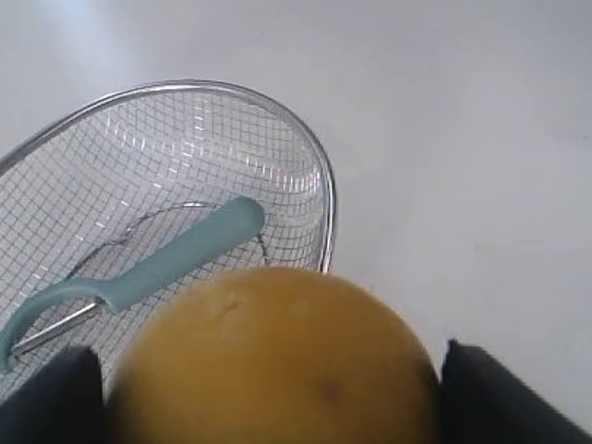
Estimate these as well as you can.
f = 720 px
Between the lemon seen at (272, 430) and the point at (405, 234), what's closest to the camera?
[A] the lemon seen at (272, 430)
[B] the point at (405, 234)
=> [A]
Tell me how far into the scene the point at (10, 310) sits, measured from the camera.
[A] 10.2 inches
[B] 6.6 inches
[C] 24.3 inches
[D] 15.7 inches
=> [D]
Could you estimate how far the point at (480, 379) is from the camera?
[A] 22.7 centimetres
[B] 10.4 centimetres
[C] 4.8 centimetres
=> [B]
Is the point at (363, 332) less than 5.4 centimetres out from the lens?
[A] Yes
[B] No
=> [B]
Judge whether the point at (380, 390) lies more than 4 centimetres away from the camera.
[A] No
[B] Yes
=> [B]
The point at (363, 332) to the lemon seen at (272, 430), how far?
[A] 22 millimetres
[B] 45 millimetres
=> [A]
